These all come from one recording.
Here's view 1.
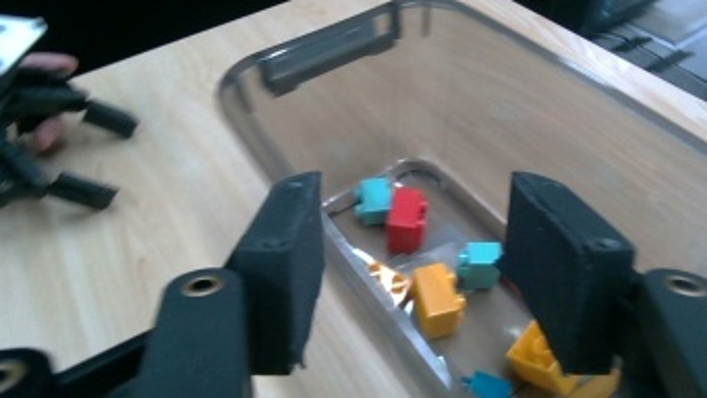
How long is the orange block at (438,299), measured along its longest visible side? approximately 4.2 centimetres
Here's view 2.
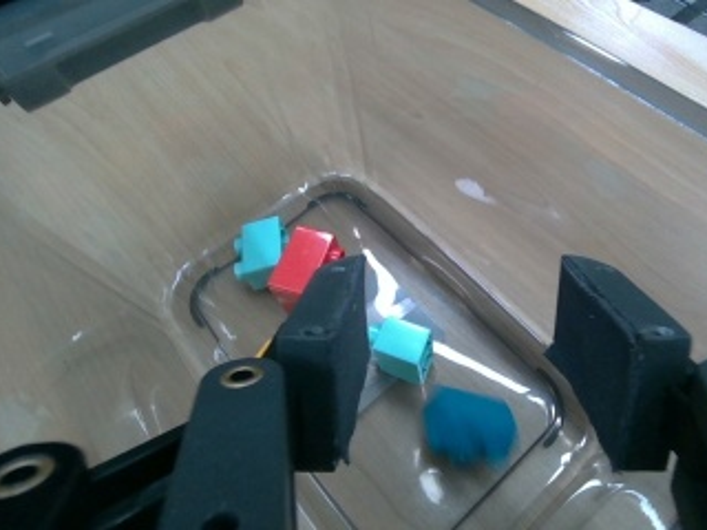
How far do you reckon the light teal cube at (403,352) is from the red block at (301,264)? approximately 6.1 centimetres
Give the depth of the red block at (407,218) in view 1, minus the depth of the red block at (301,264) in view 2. 8.2 centimetres
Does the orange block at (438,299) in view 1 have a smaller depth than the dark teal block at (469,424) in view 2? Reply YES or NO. NO
